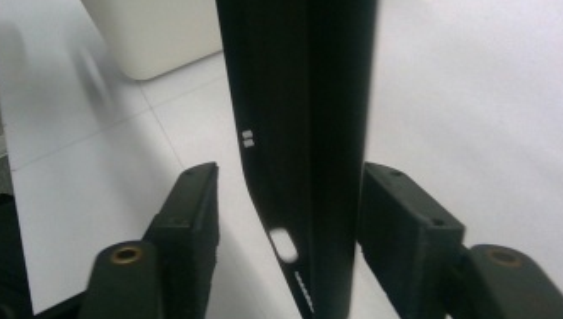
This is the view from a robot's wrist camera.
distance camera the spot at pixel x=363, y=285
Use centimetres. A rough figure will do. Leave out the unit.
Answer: 19
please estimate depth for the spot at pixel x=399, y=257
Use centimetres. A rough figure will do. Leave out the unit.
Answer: 8
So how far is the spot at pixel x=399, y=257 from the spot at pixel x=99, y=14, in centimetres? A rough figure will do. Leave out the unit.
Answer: 24
